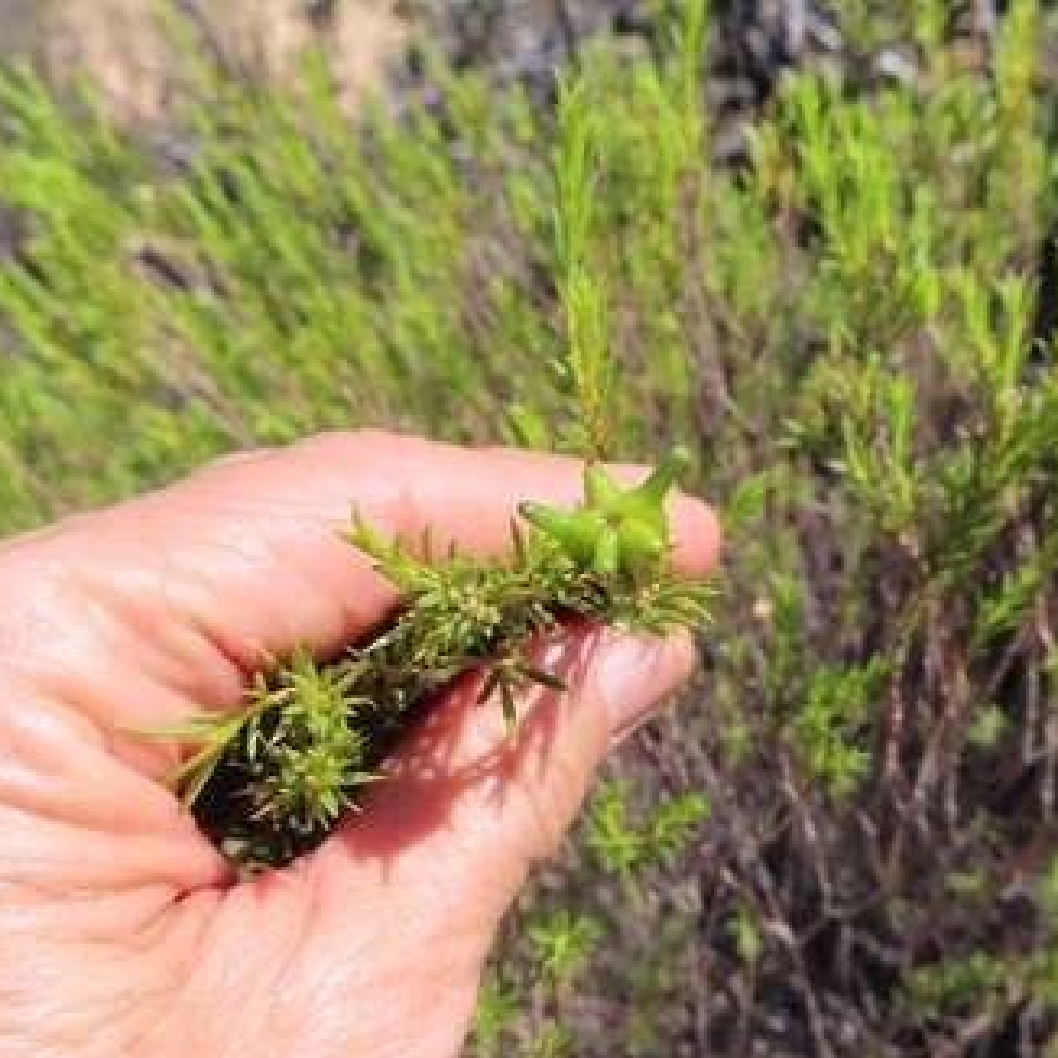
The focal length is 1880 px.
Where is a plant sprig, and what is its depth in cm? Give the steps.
Position in the image: (420, 653)
Edges: (193, 809), (686, 459)
Apparent size = √((686 − 193)² + (809 − 459)²) = 605 px
True size ≈ 8.0 cm
Depth = focal length × true size / apparent size = 1880 × 8.0 / 605 = 24.9 cm
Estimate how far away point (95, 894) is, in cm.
27.1
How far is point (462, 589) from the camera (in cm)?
23.8
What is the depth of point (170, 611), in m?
0.278
